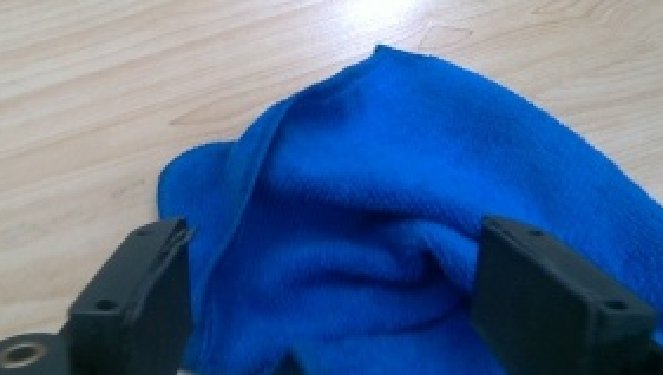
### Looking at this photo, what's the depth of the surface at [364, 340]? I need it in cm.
Depth: 16.5 centimeters.

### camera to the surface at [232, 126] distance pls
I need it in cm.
The depth is 22.4 centimeters.

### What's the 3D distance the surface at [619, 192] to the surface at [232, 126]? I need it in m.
Roughly 0.148 meters in a straight line.

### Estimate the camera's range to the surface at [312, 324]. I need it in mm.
Roughly 166 millimeters.

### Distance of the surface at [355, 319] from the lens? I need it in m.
The depth is 0.168 meters.

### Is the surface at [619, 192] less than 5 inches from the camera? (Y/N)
N

